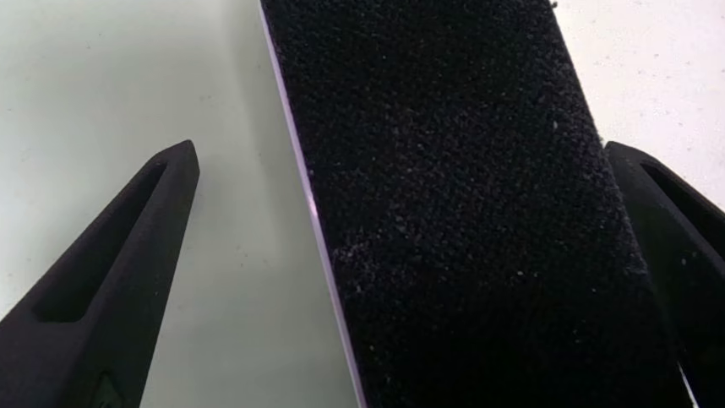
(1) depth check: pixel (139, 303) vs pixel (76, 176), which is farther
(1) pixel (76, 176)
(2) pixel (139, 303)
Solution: (1)
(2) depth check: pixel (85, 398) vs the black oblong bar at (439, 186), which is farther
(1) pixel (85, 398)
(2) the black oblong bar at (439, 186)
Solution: (2)
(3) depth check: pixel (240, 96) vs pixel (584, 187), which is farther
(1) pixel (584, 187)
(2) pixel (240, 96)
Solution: (2)
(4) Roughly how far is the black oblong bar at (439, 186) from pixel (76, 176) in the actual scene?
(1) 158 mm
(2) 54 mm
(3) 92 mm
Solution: (3)
